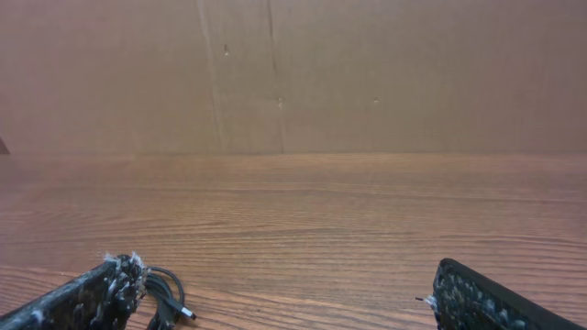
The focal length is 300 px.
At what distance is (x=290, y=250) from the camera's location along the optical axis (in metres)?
0.375

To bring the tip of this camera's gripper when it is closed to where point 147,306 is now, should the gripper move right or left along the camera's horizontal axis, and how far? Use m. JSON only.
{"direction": "left", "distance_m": 0.154}

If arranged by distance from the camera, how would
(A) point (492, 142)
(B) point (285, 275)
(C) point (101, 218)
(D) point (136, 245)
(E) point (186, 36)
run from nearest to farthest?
(B) point (285, 275) < (D) point (136, 245) < (C) point (101, 218) < (A) point (492, 142) < (E) point (186, 36)

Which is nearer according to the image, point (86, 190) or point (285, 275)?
point (285, 275)

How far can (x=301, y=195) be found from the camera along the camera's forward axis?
48.9cm

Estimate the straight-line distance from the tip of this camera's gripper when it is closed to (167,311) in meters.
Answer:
0.262

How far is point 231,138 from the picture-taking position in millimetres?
676

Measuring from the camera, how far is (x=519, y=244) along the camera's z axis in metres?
0.344

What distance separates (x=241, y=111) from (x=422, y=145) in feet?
1.245

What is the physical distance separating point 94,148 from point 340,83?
65.3 cm

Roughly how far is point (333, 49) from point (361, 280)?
0.410m

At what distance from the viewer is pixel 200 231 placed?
1.411 ft

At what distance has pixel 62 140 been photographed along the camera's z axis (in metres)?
0.790

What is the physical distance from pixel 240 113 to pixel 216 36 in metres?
0.159

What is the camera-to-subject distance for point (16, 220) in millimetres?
511

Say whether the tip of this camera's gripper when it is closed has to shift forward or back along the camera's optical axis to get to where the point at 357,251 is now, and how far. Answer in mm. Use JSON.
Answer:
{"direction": "forward", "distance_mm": 266}

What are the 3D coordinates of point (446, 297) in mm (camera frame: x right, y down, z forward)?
(47, 40, 89)

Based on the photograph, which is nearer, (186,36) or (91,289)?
(91,289)

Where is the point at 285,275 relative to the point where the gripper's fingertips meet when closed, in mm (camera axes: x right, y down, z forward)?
(-6, 92, 243)

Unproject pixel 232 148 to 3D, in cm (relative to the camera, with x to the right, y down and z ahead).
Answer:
(-13.5, -3.6, 68.6)

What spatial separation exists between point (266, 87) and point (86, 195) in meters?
0.408

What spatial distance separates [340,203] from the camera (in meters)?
0.458

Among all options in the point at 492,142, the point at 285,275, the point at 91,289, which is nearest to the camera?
the point at 91,289

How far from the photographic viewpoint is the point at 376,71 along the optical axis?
55.3cm

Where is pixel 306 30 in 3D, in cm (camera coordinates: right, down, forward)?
(2.9, -24.5, 54.8)

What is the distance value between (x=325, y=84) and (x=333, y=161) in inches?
5.99
